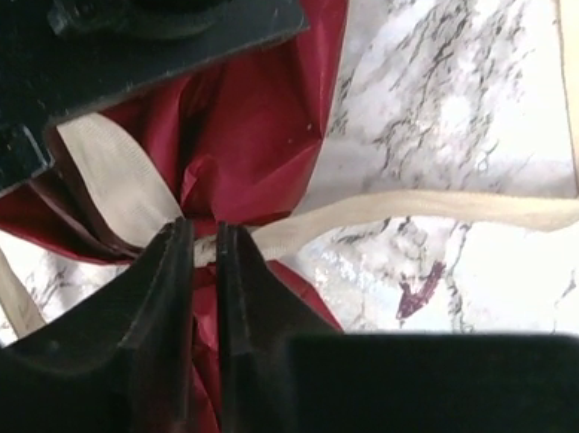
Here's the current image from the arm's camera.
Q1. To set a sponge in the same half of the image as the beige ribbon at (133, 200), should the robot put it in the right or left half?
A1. Left.

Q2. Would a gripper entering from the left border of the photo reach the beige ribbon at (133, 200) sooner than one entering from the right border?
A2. Yes.

